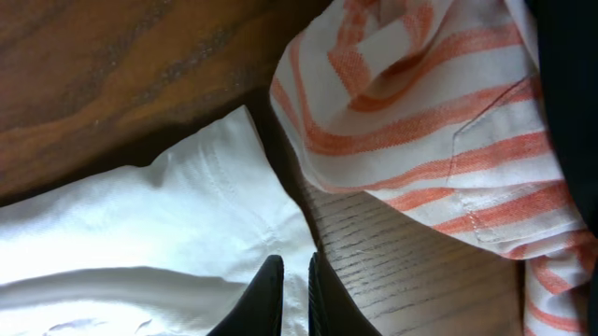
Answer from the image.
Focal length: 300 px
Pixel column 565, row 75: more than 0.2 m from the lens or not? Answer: no
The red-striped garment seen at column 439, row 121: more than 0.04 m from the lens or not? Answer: yes
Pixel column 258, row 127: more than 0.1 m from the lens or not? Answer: yes
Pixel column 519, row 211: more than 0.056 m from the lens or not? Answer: yes
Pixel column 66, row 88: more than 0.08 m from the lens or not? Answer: yes
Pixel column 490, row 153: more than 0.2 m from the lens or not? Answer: no
